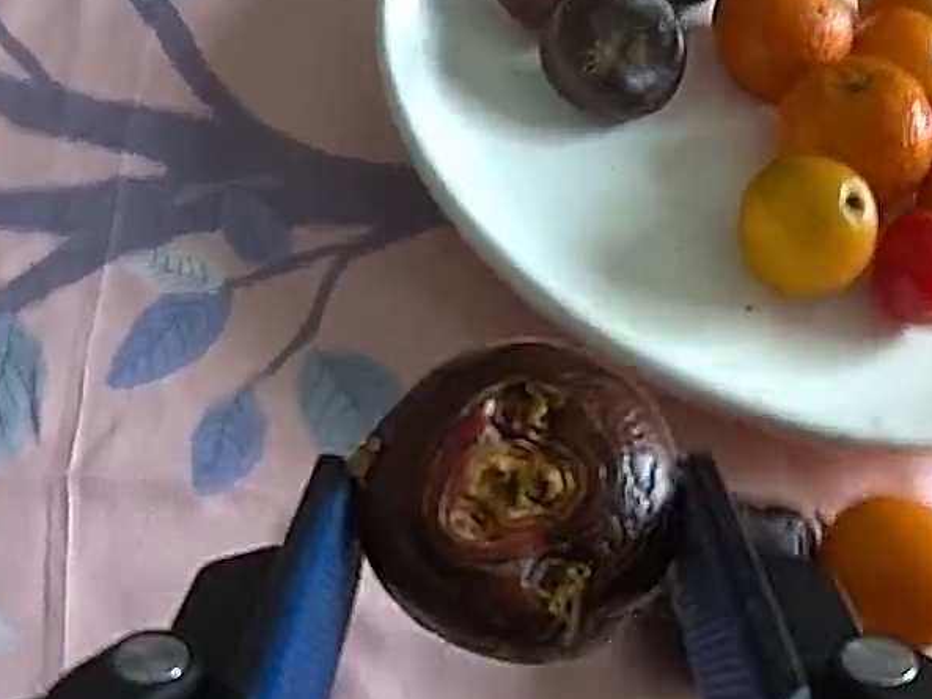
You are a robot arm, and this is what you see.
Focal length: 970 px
The depth of the dark wrinkled passion fruit at <521, 501> relative to the white plate at <607, 226>, from the camera's perspective: closer.
In this shot, the vertical image direction of the dark wrinkled passion fruit at <521, 501> with respect to the white plate at <607, 226> is down.
